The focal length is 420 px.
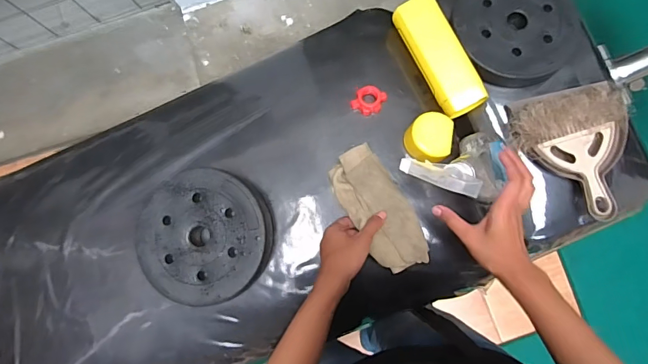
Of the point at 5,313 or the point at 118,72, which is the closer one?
the point at 5,313

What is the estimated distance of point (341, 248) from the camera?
50.1 centimetres

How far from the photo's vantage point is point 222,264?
0.584 meters

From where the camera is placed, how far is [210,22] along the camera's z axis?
4.268 ft

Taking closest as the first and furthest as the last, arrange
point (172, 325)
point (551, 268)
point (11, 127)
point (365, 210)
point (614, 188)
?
point (365, 210)
point (172, 325)
point (614, 188)
point (551, 268)
point (11, 127)

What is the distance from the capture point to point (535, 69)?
0.607 metres

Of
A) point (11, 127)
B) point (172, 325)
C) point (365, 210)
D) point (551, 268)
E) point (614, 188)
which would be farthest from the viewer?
point (11, 127)

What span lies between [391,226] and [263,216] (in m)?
0.176

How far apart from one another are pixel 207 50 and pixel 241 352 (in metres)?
0.957

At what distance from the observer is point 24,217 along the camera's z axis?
68.5cm

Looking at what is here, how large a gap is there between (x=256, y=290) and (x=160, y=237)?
15.5 cm

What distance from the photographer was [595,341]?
40.8cm

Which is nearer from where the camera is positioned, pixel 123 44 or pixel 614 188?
pixel 614 188

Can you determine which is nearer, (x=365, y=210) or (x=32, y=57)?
(x=365, y=210)

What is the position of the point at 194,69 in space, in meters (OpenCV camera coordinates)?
(-0.399, -0.347, 1.304)

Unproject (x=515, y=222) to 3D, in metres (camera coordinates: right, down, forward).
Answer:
(0.214, 0.045, 0.470)

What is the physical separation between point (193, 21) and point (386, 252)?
108.7 centimetres

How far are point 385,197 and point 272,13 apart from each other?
3.129 ft

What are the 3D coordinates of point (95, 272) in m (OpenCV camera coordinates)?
(-0.350, 0.139, 0.646)

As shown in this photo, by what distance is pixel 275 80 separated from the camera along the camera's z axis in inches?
25.92

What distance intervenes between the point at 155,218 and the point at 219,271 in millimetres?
121

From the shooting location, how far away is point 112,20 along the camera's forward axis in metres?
1.399

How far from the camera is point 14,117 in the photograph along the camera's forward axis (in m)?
1.354
